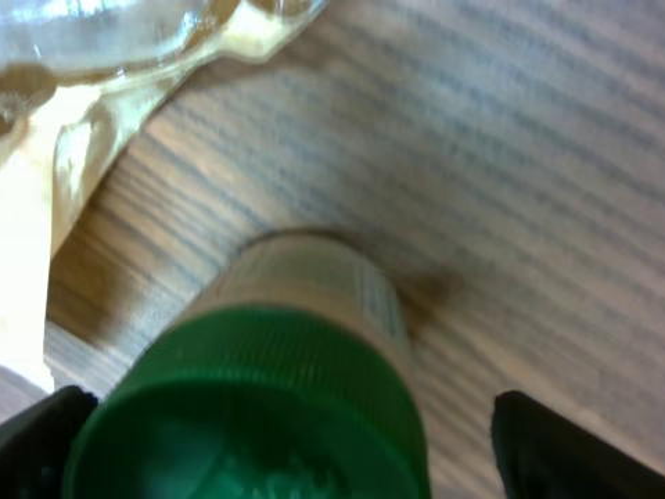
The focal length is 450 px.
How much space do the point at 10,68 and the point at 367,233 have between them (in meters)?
0.102

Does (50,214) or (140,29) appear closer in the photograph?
(140,29)

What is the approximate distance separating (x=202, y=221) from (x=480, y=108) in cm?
9.3

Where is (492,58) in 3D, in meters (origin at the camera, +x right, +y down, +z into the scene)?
(0.045, -0.054, 0.129)

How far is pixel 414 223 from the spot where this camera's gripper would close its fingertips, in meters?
0.073

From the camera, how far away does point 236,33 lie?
92 mm

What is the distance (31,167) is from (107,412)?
0.263 feet

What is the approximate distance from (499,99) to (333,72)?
0.049m

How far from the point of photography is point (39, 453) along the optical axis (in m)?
0.069

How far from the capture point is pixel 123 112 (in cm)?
12.9

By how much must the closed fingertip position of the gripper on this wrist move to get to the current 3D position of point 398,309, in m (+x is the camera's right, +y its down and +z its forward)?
(0.027, -0.016, 0.048)

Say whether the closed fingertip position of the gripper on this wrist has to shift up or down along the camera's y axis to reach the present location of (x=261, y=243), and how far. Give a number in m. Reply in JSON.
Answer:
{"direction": "up", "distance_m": 0.037}

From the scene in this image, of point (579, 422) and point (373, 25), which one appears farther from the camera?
point (579, 422)

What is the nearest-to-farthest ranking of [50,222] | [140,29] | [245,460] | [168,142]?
[245,460] < [140,29] < [50,222] < [168,142]

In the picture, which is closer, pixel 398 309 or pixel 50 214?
pixel 50 214

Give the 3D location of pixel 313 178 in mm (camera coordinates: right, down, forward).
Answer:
(-6, -23, 142)

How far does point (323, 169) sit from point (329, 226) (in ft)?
0.060

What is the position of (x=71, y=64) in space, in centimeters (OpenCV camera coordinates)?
(-5.7, -4.1, 9.5)

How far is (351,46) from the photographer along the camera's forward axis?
0.429ft

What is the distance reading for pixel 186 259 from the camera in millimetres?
153

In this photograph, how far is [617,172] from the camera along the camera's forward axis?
5.34 inches

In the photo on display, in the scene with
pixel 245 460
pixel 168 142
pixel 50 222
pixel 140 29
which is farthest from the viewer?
pixel 168 142

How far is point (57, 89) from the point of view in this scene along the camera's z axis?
10.2cm

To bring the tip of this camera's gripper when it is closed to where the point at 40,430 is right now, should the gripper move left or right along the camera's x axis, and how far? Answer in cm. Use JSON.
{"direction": "left", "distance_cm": 4.2}

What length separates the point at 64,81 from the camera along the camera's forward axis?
0.100m

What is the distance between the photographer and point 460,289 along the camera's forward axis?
14.9cm

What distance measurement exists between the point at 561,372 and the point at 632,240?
48mm
